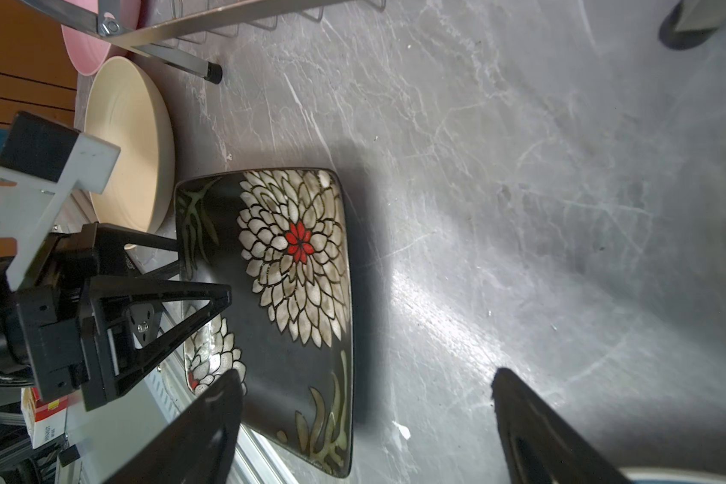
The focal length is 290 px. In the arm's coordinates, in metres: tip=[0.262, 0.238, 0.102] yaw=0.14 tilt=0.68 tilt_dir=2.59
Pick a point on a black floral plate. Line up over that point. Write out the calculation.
Black floral plate: pixel (261, 223)
Where the gripper would land: (443, 301)
Gap right in the image ~ -0.143 m
Gap up in the image ~ 0.039 m
Image right, in the arm's axes = (cos(yaw), sin(yaw)) = (cos(0.14), sin(0.14)) = (0.990, 0.140)
Image up, in the arm's axes = (-sin(yaw), cos(yaw)) = (-0.140, 0.990)
Move = gap right * image right + gap up * image up = -0.143 * (0.990, 0.140) + 0.039 * (-0.140, 0.990) = (-0.147, 0.019) m
New position = tip + move = (0.262, 0.238) + (-0.147, 0.019) = (0.115, 0.257) m
Distance to move = sqrt((-0.147)**2 + 0.019**2) = 0.148 m
Lined up before the move (within 0.02 m)? 0.148 >= 0.02, so no
